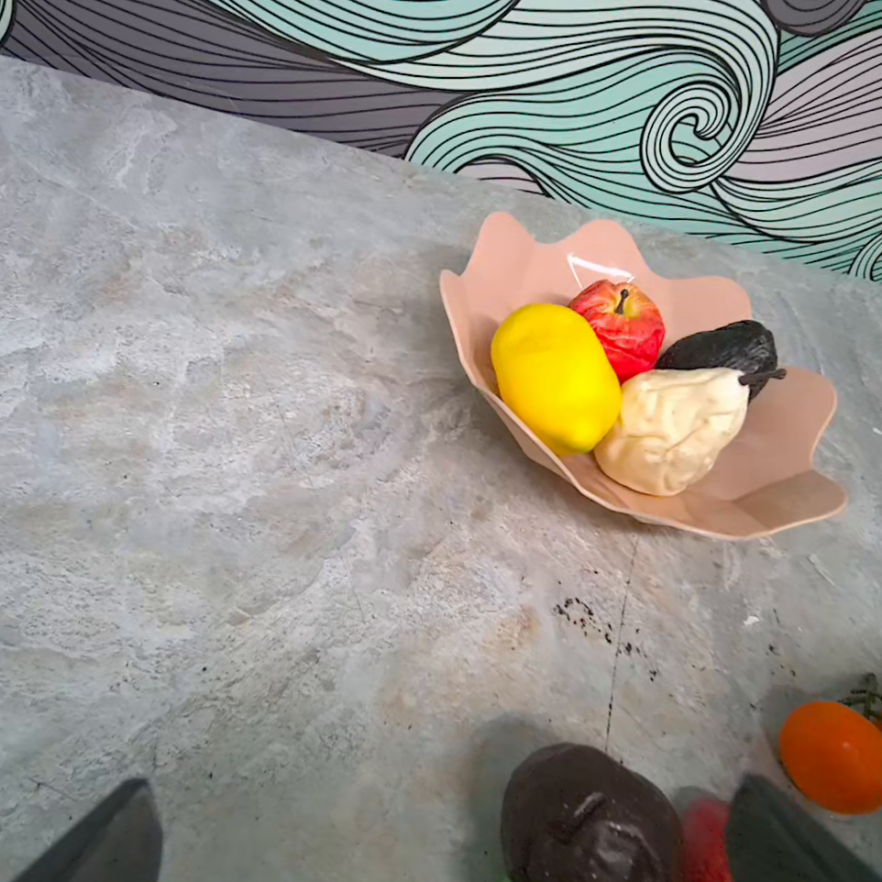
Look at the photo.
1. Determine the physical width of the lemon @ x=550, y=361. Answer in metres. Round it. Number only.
0.08
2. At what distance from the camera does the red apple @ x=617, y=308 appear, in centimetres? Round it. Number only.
37
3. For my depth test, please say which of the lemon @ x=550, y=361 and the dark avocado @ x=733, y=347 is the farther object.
dark avocado
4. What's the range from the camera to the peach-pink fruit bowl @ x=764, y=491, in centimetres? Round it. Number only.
35
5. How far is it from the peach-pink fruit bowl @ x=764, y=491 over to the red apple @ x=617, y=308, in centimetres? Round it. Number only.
13
